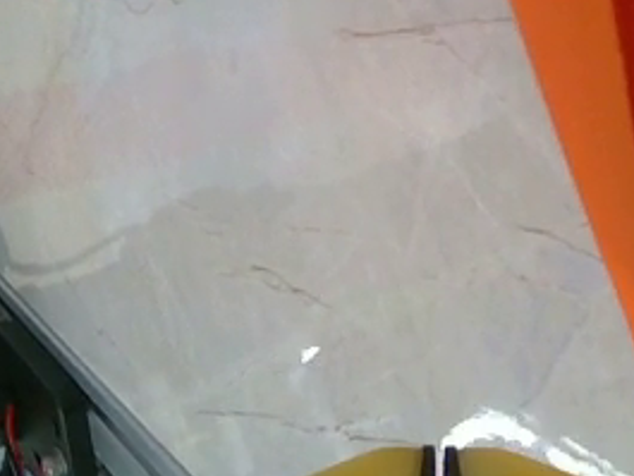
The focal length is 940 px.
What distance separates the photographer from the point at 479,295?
6.39 inches

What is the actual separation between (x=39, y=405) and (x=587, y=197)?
1.096ft

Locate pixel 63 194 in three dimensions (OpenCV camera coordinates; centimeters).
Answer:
(-8.8, -1.6, 34.4)

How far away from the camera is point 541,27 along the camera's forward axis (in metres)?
0.13

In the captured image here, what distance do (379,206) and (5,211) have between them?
0.28 m

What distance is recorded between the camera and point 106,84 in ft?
0.92

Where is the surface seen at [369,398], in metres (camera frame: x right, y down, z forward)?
(0.012, 0.034, 0.204)

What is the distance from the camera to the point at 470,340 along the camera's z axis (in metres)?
0.17

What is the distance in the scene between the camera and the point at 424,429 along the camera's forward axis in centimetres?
18.9

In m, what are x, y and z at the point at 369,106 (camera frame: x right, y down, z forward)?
(0.010, -0.024, 0.173)

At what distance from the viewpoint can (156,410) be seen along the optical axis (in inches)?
12.70

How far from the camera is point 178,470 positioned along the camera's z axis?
324mm

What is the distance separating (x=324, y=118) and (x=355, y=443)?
0.247ft

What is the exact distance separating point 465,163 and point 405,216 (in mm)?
22

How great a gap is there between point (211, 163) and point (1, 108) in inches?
6.97

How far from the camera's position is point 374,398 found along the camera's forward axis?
202 mm

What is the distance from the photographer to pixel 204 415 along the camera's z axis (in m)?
0.29
